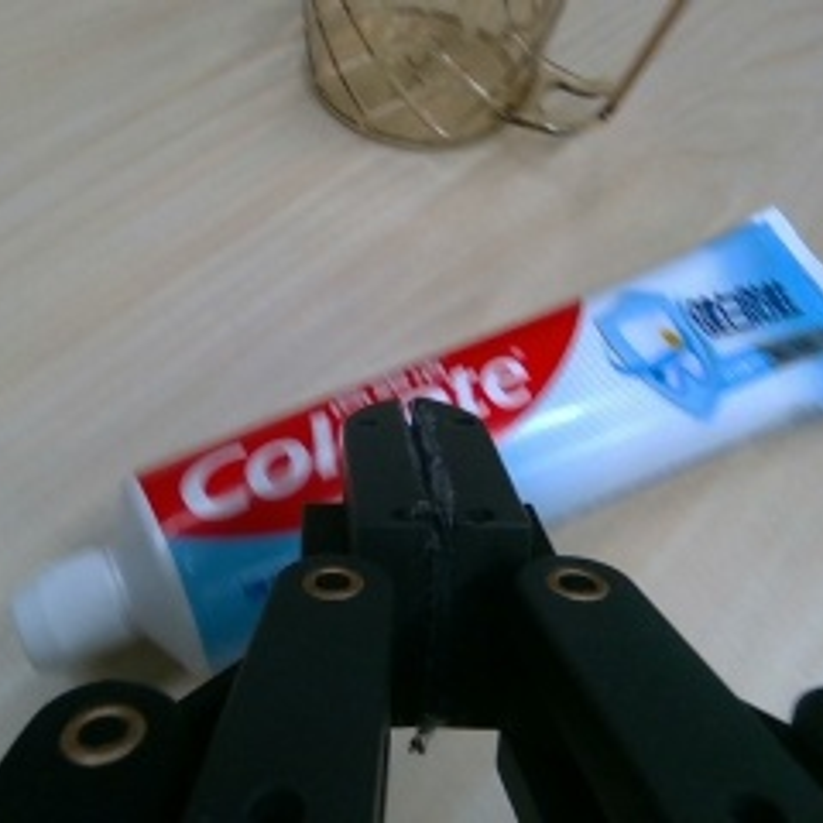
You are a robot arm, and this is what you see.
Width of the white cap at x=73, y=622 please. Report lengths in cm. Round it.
About 2cm
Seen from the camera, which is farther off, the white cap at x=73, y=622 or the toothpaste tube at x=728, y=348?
The toothpaste tube
